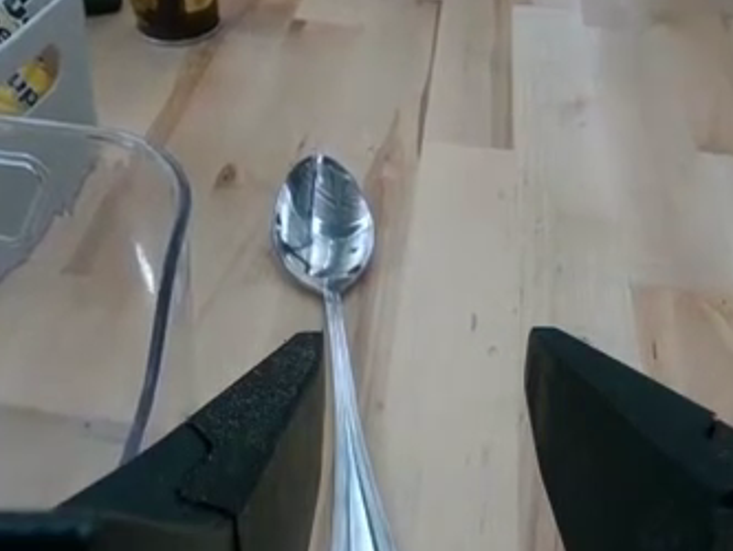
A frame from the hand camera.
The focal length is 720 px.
Operator: If I drew a straight line from point 364,402 to the spoon at 329,272, how long would it be?
Robot: roughly 5.2 centimetres
Operator: In this picture, how far from the camera is the spoon at 329,272?
Robot: roughly 26.4 centimetres
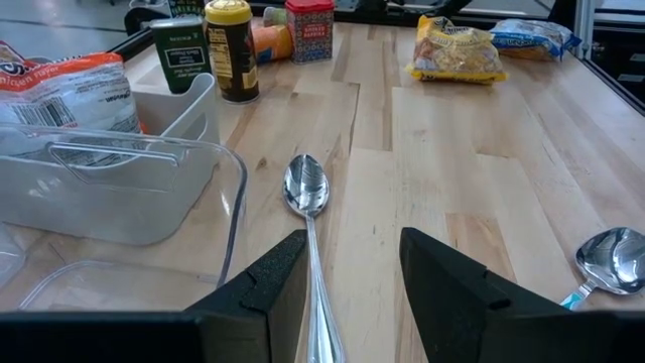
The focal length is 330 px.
Operator: If I drew a straight line from the spoon at 306,192 to point 109,231, how long would it be?
Robot: roughly 15.2 centimetres
Operator: In this picture, how far from the camera is point 85,107?
Robot: roughly 23.0 centimetres
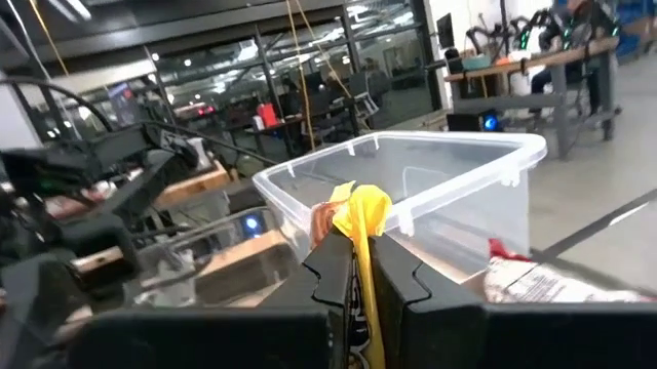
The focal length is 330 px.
Operator: If I drew a straight line from the yellow food packet at 361,221 to point 88,71, how long would it be?
Robot: roughly 478.1 centimetres
Operator: In this picture, how far from the camera is the yellow food packet at 361,221?
Robot: roughly 9.2 centimetres
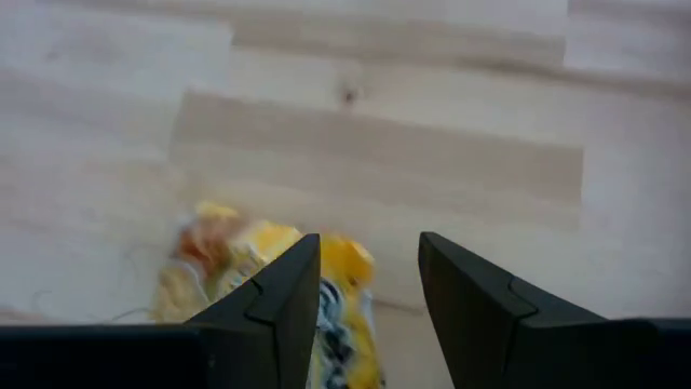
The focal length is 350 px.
Operator: If I drew a straight line from point 612,356 to the yellow snack bag at 272,239, how long would it be?
Robot: roughly 11.1 centimetres
Operator: In this picture, how far from the camera is the yellow snack bag at 272,239?
Robot: roughly 13.4 centimetres
